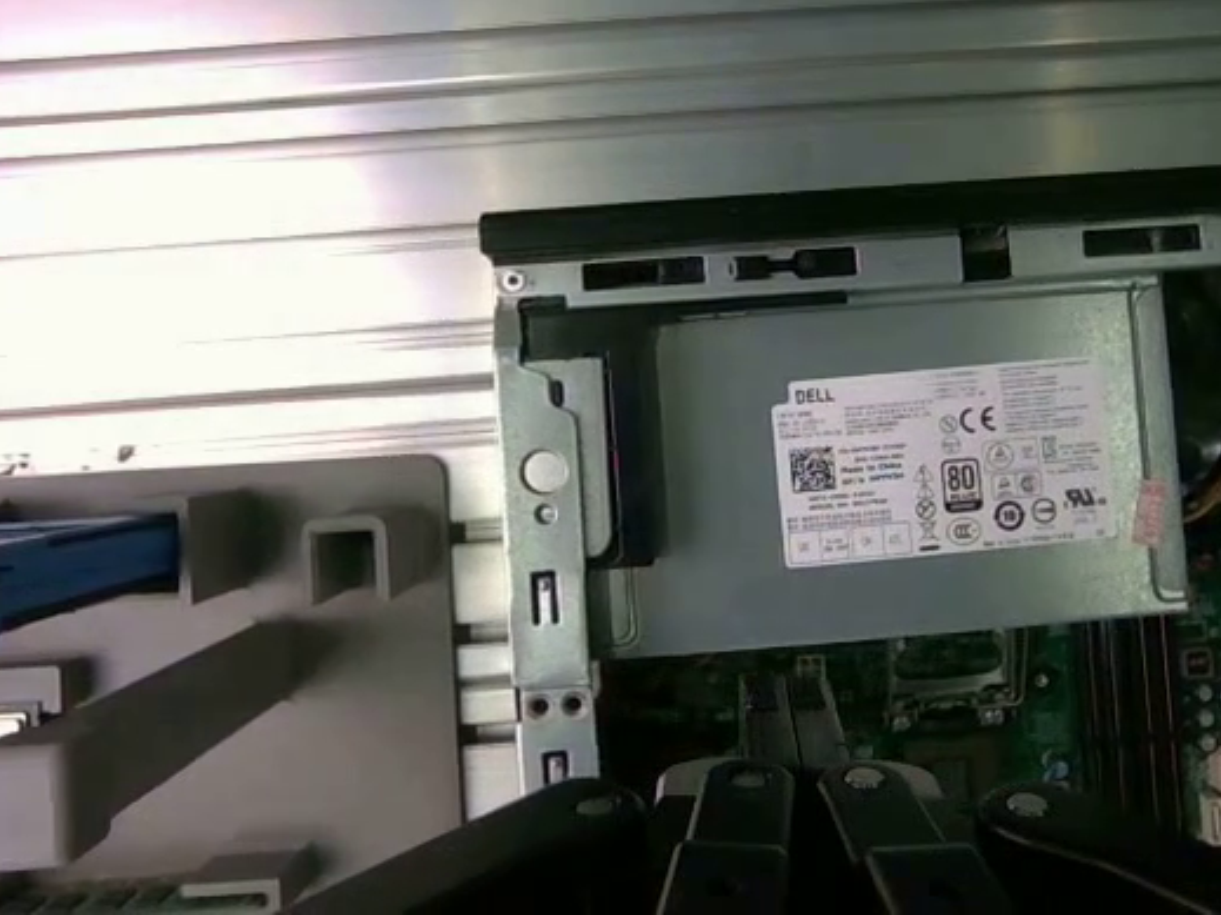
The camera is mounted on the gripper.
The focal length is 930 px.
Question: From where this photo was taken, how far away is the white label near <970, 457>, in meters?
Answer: Somewhere near 0.215 m.

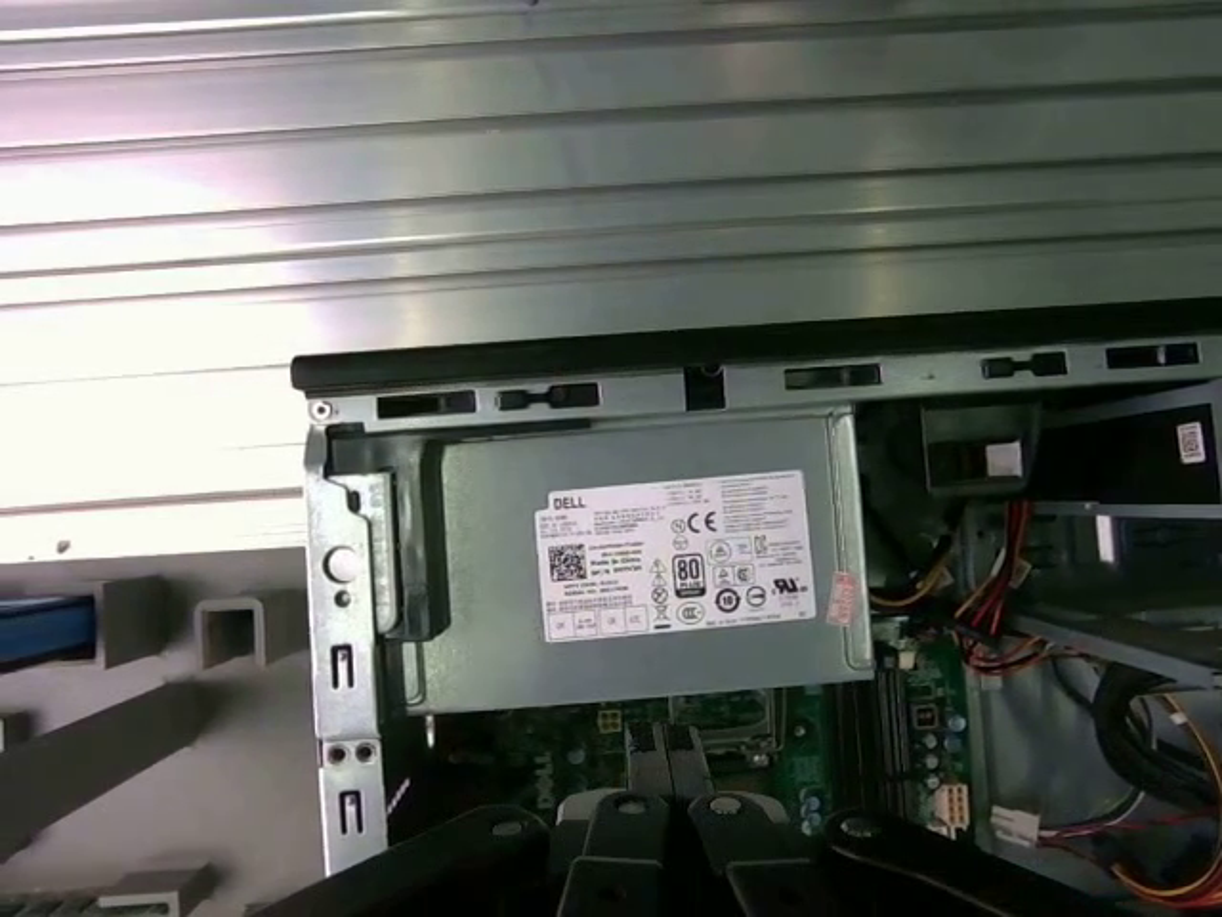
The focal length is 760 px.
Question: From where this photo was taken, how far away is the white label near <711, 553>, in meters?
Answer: Somewhere near 0.215 m.

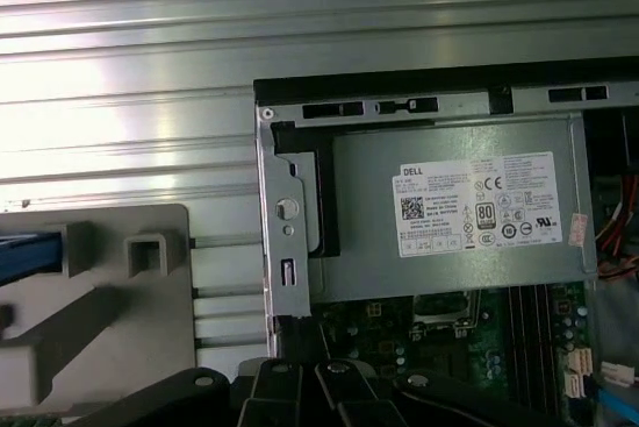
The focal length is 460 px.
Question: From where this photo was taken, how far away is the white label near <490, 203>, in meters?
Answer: Somewhere near 0.213 m.

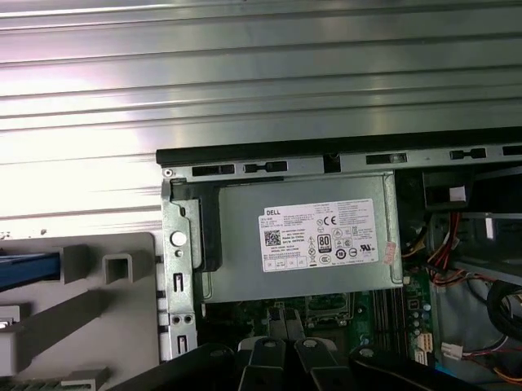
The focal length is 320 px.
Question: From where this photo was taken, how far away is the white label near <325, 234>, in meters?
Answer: Somewhere near 0.215 m.

